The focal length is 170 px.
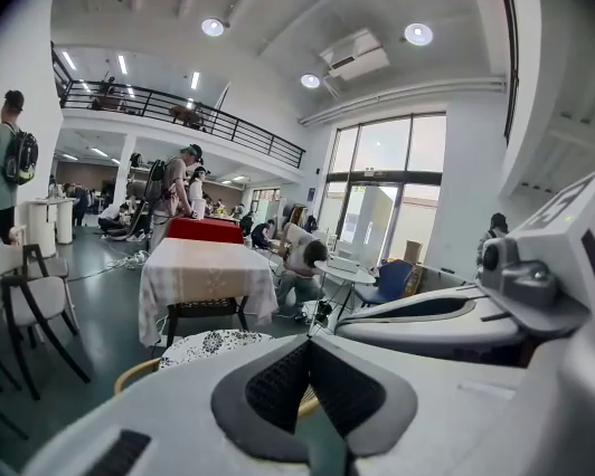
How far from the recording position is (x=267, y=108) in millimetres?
4757

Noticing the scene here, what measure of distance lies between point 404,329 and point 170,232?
1.899 m

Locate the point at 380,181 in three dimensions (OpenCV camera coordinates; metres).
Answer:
(2.095, -1.476, 3.946)

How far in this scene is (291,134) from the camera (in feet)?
17.883

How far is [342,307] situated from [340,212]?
3.506 meters

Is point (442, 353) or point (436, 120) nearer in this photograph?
point (442, 353)

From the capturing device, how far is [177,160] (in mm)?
1478

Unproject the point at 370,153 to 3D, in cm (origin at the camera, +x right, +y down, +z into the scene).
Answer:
(200.1, -239.9, 426.1)

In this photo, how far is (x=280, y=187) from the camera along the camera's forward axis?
6.579m

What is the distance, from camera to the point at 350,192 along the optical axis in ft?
15.456

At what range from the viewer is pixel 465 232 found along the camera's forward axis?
2217 millimetres

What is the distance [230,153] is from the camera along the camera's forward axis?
4374mm

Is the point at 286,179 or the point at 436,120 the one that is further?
the point at 286,179

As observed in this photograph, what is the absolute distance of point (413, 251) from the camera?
295.9cm

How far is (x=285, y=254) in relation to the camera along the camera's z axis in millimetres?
1806

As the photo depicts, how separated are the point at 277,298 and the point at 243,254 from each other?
2.382 ft

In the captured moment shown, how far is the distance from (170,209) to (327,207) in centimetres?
437.8

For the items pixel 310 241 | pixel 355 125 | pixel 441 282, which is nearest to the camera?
pixel 310 241

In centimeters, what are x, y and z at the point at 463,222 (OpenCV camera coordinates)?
(297.9, -34.4, 226.9)

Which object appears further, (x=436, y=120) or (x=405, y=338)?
(x=436, y=120)

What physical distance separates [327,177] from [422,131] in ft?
9.903

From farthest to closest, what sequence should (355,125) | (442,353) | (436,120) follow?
(355,125) → (436,120) → (442,353)

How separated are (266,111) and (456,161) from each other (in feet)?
17.533
